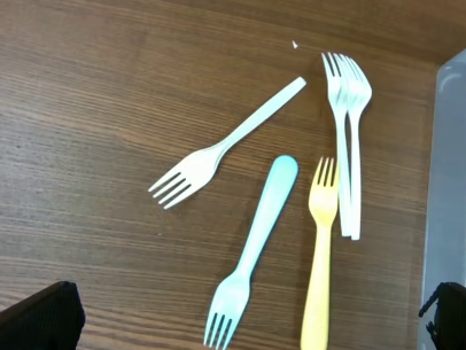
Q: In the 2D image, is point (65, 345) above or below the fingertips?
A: Point (65, 345) appears below the fingertips in the 2D image.
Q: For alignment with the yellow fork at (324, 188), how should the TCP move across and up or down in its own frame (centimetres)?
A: Move 5.5 centimetres right and 8.3 centimetres down.
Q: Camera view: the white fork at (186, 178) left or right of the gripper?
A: I'd say left.
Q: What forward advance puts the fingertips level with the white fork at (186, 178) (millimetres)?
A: Looks like 190 millimetres.
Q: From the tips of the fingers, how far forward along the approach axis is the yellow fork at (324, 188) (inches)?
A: Approximately 8.1 inches.
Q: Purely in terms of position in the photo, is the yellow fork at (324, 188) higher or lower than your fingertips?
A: In the photo, the yellow fork at (324, 188) appears higher than the fingertips.
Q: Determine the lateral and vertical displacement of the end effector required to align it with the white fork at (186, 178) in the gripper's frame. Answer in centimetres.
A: The gripper should go 5.8 centimetres left and 6.5 centimetres down.
